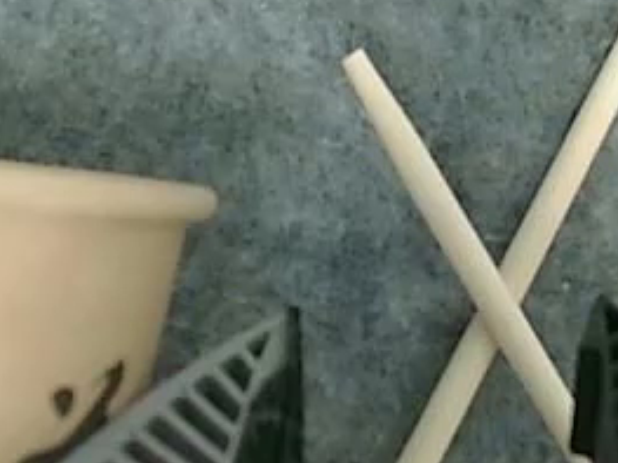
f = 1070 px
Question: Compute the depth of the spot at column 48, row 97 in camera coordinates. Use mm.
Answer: 156 mm

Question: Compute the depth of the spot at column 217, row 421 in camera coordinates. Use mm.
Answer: 110 mm

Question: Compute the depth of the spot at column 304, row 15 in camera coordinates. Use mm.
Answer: 162 mm

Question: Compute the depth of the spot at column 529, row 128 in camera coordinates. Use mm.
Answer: 165 mm

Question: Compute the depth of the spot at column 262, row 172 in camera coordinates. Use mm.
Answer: 160 mm

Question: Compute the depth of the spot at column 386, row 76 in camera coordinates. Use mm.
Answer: 163 mm

